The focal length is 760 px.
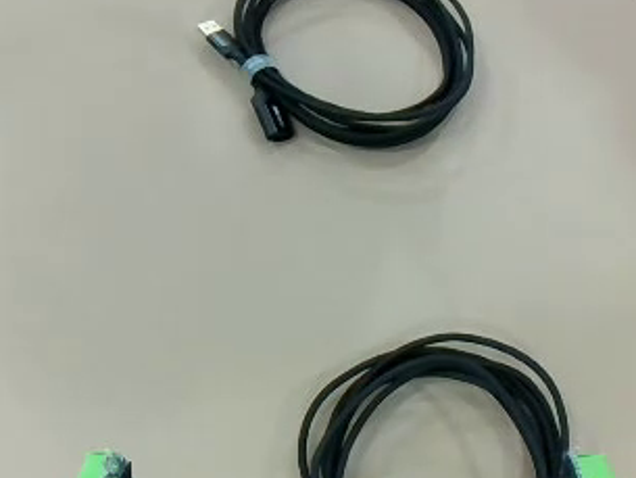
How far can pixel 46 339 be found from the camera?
15.32 inches

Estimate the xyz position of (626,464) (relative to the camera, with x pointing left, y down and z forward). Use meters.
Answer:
(-0.171, 0.123, 0.377)

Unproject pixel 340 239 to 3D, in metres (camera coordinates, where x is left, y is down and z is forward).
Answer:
(-0.013, 0.000, 0.422)

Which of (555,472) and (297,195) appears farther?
(297,195)

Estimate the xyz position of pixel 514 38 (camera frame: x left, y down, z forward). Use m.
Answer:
(-0.133, -0.138, 0.489)

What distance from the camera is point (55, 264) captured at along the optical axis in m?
0.41

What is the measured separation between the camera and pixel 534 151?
1.485ft

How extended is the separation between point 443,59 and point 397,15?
0.05m

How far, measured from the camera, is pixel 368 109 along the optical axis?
0.46 metres

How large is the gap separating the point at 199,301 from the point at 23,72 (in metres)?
0.20

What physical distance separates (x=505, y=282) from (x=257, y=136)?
6.65 inches

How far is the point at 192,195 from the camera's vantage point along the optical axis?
0.43 m

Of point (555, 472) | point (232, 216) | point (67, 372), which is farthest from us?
point (232, 216)

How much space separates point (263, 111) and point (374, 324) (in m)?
0.14

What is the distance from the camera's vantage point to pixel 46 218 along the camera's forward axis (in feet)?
1.37

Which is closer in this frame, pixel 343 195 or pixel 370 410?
pixel 370 410

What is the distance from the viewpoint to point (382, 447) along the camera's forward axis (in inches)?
14.81

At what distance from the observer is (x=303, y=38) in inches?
18.81

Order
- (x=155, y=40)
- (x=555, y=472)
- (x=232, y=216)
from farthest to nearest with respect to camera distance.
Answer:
(x=155, y=40)
(x=232, y=216)
(x=555, y=472)

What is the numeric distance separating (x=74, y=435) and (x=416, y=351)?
185mm

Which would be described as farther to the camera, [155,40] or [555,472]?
[155,40]

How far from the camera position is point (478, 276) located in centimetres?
41.7
